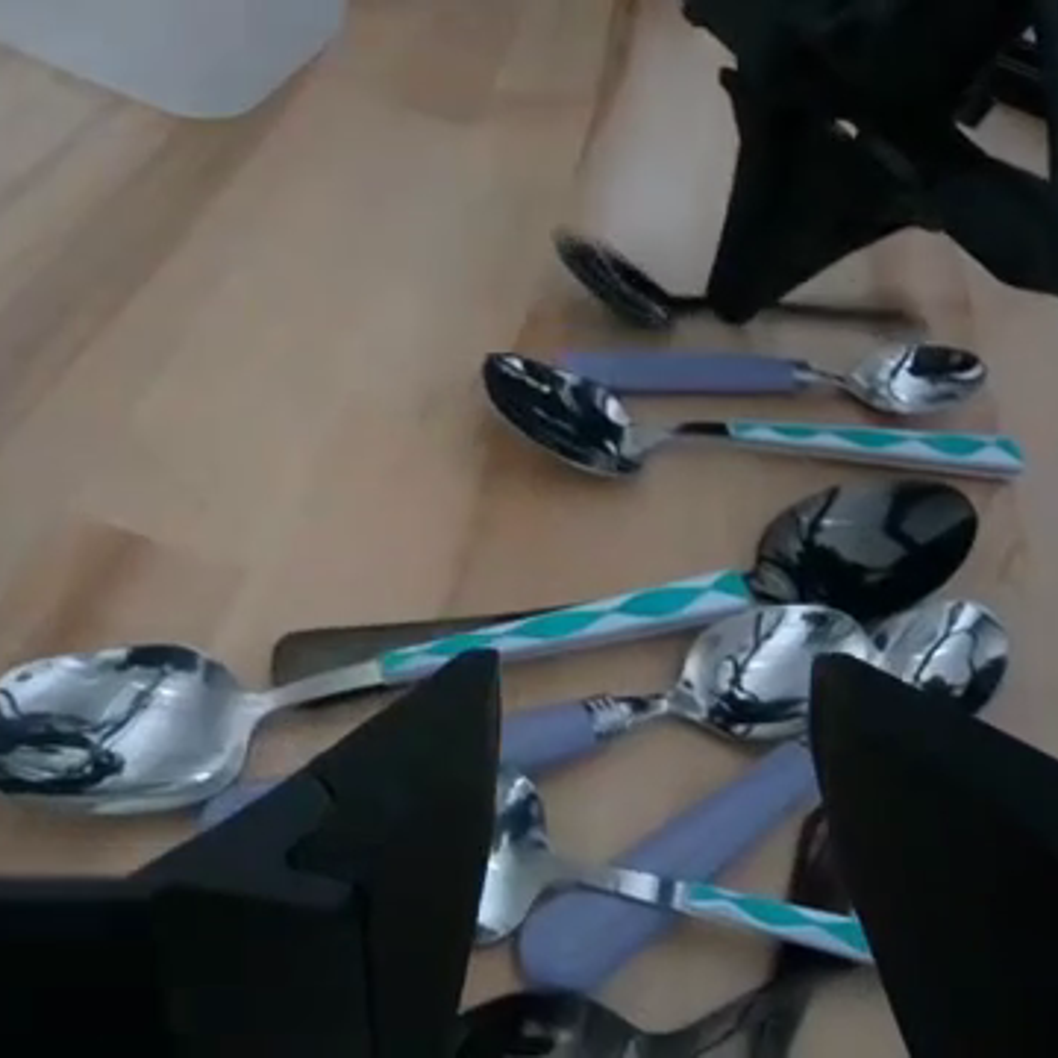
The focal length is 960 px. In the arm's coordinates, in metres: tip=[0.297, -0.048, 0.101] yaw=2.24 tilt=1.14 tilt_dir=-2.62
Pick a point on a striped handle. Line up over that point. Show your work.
Striped handle: pixel (674, 606)
Where the gripper would land: (468, 997)
Error right in the picture ≈ 0.040 m
Error up in the picture ≈ 0.089 m
Picture right, in the arm's axes = (cos(yaw), sin(yaw)) = (cos(2.24), sin(2.24)) = (-0.620, 0.784)
Picture up, in the arm's axes = (-sin(yaw), cos(yaw)) = (-0.784, -0.620)
Move = error right * picture right + error up * picture up = 0.040 * (-0.620, 0.784) + 0.089 * (-0.784, -0.620) = (-0.095, -0.024) m
Goal = tip + move = (0.297, -0.048) + (-0.095, -0.024) = (0.202, -0.072) m
Length of the move = sqrt((-0.095)^2 + (-0.024)^2) = 0.098 m
Lined up already (within 0.02 m)? 0.098 >= 0.02, so no
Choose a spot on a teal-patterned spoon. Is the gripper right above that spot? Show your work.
Teal-patterned spoon: pixel (530, 871)
Where the gripper would land: (468, 997)
Error right in the picture ≈ 0.010 m
Error up in the picture ≈ 0.022 m
Picture right, in the arm's axes = (cos(yaw), sin(yaw)) = (cos(2.24), sin(2.24)) = (-0.620, 0.784)
Picture up, in the arm's axes = (-sin(yaw), cos(yaw)) = (-0.784, -0.620)
Move = error right * picture right + error up * picture up = 0.010 * (-0.620, 0.784) + 0.022 * (-0.784, -0.620) = (-0.023, -0.006) m
Goal = tip + move = (0.297, -0.048) + (-0.023, -0.006) = (0.274, -0.054) m
Length of the move = sqrt((-0.023)^2 + (-0.006)^2) = 0.024 m
Lined up (within 0.02 m)? 0.024 >= 0.02, so no
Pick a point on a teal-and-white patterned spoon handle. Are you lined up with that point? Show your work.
Teal-and-white patterned spoon handle: pixel (915, 451)
Where the gripper would land: (468, 997)
Error right in the picture ≈ 0.132 m
Error up in the picture ≈ 0.180 m
Picture right, in the arm's axes = (cos(yaw), sin(yaw)) = (cos(2.24), sin(2.24)) = (-0.620, 0.784)
Picture up, in the arm's axes = (-sin(yaw), cos(yaw)) = (-0.784, -0.620)
Move = error right * picture right + error up * picture up = 0.132 * (-0.620, 0.784) + 0.180 * (-0.784, -0.620) = (-0.223, -0.008) m
Goal = tip + move = (0.297, -0.048) + (-0.223, -0.008) = (0.074, -0.056) m
Length of the move = sqrt((-0.223)^2 + (-0.008)^2) = 0.223 m
Lined up (within 0.02 m)? 0.223 >= 0.02, so no
